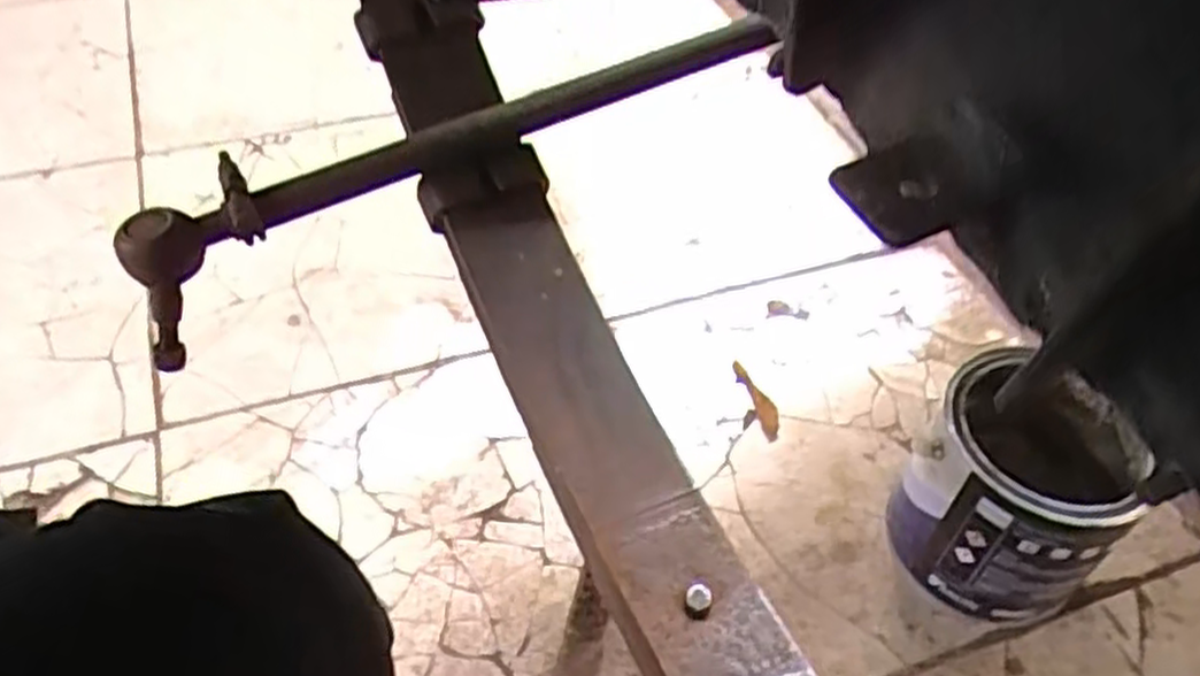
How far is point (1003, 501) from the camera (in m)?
0.615
